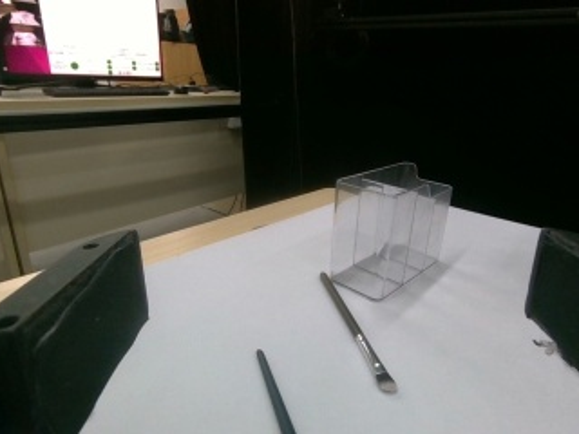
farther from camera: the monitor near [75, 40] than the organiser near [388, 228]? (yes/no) yes
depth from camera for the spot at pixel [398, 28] approximately 1.10 metres
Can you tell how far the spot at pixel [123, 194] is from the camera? approximately 1.53 metres
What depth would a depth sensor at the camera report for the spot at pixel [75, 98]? approximately 1.23 metres
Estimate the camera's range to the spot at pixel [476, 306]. approximately 0.35 metres
